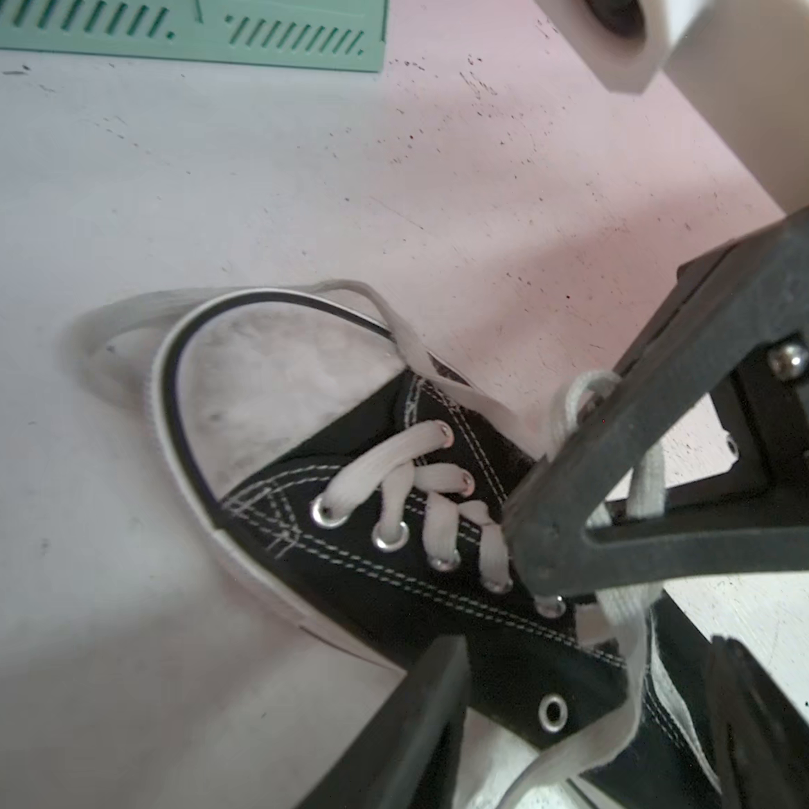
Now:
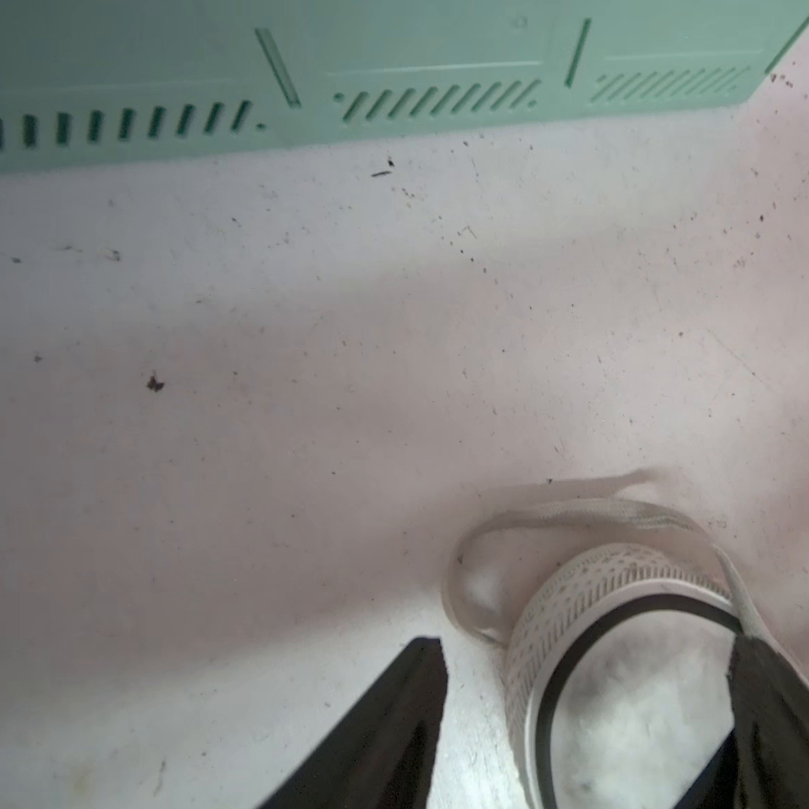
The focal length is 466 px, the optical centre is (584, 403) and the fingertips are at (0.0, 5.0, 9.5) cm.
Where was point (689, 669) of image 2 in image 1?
[330, 340]
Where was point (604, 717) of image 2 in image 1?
[231, 361]
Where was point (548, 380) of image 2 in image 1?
[211, 221]
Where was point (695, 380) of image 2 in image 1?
[366, 229]
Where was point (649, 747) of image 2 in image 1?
[286, 386]
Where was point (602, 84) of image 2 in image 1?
[233, 26]
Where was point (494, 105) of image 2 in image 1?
[130, 30]
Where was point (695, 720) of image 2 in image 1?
[340, 374]
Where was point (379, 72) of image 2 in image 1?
out of view
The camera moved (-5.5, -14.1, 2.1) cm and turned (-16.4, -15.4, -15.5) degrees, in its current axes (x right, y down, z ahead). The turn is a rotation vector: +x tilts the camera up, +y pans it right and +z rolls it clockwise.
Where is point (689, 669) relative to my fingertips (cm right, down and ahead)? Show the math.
Same point in image 1: (330, 340)
Lens distortion: small
Without the rotation = (330, 340) rotated by (16.4, 15.4, 15.5) degrees = (501, 158)
Parallax in y = 158 − 669 = -511 px
Pixels from centre = 158 − 403 = -245 px
Depth = (focal length × move down − pixels from centre × move ahead) / parallax = (466 × (-14.1) − (-245) × 2.1) / (-511) = (-6570.6 − (-514.5)) / (-511) = -6056.1 / (-511) = 11.9 cm
Right of the camera ≈ 2.7 cm
Down from the camera ≈ 6.4 cm
Offset = (right, down, depth) − fingertips = (2.7, 6.4, 11.9) − (0.0, 5.0, 9.5) = (2.7, 1.4, 2.4) cm
Would closing now pinch that exact spot? no
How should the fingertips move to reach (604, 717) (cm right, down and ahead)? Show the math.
Same point in image 1: (231, 361)
Lens distortion: small
Without the rotation = (231, 361) rotated by (16.4, 15.4, 15.5) degrees = (415, 162)
Parallax in y = 162 − 717 = -555 px
Pixels from centre = 162 − 403 = -241 px
Depth = (focal length × move down − pixels from centre × move ahead) / parallax = (466 × (-14.1) − (-241) × 2.1) / (-555) = (-6570.6 − (-506.1)) / (-555) = -6064.5 / (-555) = 10.9 cm
Right of the camera ≈ 0.5 cm
Down from the camera ≈ 6.9 cm
Offset = (right, down, depth) − fingertips = (0.5, 6.9, 10.9) − (0.0, 5.0, 9.5) = (0.5, 1.9, 1.4) cm
Would closing now pinch that exact spot? no
